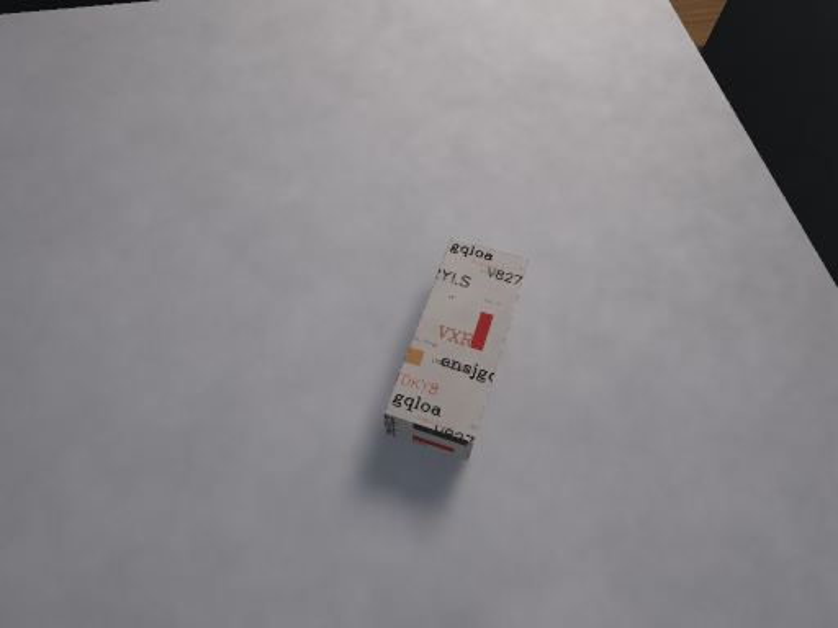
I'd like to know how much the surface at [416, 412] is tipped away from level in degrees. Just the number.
1
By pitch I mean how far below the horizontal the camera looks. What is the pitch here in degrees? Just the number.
61
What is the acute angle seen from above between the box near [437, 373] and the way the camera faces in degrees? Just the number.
17
